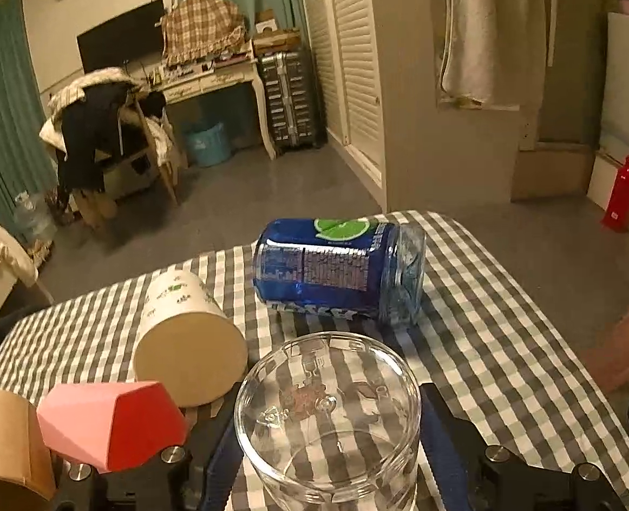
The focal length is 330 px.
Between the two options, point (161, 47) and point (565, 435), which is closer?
point (565, 435)

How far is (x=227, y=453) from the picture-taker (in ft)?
0.257

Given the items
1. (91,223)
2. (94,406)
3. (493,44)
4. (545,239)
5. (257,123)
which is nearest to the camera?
(94,406)

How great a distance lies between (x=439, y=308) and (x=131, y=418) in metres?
0.214

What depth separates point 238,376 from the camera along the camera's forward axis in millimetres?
198

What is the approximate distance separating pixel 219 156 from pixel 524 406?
2.467 meters

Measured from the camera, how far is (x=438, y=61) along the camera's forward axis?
3.167 feet

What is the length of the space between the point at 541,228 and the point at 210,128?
2258 millimetres

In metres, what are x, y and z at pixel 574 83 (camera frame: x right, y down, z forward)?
(1.172, -0.875, 1.051)

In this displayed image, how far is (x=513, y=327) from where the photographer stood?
8.11 inches

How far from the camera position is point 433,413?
0.087 m

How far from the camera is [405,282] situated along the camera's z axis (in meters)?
0.193

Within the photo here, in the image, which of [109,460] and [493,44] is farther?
[493,44]

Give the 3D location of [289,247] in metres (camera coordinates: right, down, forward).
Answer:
(-0.016, -0.005, 0.214)

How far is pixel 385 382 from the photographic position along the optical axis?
93 mm

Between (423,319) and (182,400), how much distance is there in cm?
17.4

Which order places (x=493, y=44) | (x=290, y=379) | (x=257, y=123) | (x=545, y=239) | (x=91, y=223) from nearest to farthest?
(x=290, y=379), (x=493, y=44), (x=545, y=239), (x=91, y=223), (x=257, y=123)

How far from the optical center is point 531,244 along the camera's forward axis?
1098mm

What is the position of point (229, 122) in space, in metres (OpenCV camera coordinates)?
(-0.643, -1.024, 2.348)

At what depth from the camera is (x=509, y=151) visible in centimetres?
119.6

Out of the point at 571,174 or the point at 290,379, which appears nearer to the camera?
the point at 290,379

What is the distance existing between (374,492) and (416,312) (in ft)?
0.465

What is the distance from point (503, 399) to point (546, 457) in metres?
0.047
